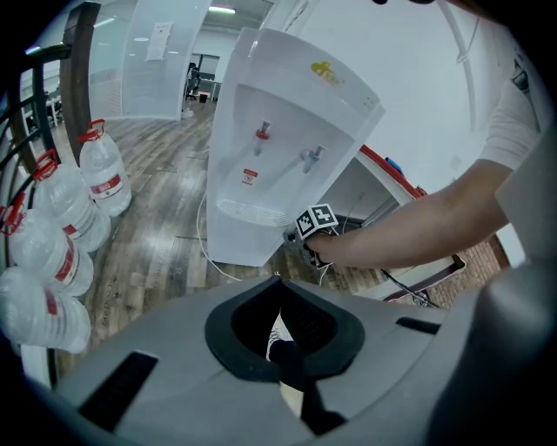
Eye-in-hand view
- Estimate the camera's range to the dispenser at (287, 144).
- 23.5cm
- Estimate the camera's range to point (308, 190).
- 33.6cm
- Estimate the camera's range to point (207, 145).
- 137.9cm
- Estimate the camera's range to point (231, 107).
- 16.8cm
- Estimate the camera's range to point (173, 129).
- 138.6cm
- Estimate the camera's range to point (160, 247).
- 55.7cm
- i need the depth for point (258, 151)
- 24.4cm
